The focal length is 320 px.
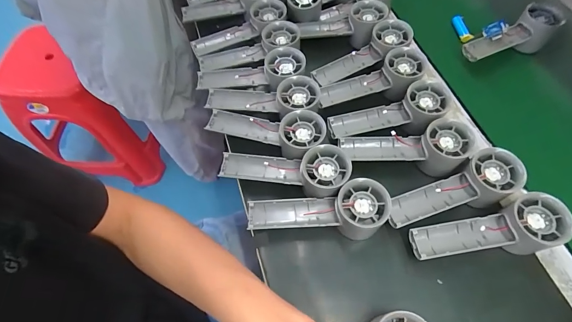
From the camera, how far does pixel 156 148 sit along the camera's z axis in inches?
44.58

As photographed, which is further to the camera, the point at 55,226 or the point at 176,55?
the point at 176,55

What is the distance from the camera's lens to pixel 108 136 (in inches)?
36.99

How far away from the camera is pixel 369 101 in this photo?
17.19 inches

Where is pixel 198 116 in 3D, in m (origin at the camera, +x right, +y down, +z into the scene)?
(-0.236, -0.120, 0.863)

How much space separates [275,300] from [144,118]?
57.2 cm

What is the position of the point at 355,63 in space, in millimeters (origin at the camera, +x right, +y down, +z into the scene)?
(105, -147, 476)

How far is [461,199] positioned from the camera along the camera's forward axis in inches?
14.69

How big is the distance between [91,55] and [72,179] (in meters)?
0.405

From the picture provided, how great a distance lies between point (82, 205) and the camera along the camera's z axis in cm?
28.8

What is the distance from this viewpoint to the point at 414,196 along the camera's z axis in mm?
380

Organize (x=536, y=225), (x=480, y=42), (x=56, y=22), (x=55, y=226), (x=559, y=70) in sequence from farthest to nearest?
(x=559, y=70) → (x=56, y=22) → (x=480, y=42) → (x=536, y=225) → (x=55, y=226)

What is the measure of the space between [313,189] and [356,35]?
0.267 m

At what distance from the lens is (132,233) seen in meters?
0.322

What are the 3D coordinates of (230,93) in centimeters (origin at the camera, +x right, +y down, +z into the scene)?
(-8.0, -9.6, 45.5)

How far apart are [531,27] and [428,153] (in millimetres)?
295

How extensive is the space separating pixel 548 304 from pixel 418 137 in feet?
0.755

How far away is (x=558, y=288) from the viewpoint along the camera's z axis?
351mm

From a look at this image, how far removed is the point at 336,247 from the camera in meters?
0.391

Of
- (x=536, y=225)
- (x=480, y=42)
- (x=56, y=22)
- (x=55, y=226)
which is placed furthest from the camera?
(x=56, y=22)

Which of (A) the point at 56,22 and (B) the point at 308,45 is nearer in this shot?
(B) the point at 308,45

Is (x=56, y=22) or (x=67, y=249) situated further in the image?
(x=56, y=22)

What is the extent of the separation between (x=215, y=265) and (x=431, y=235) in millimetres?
237
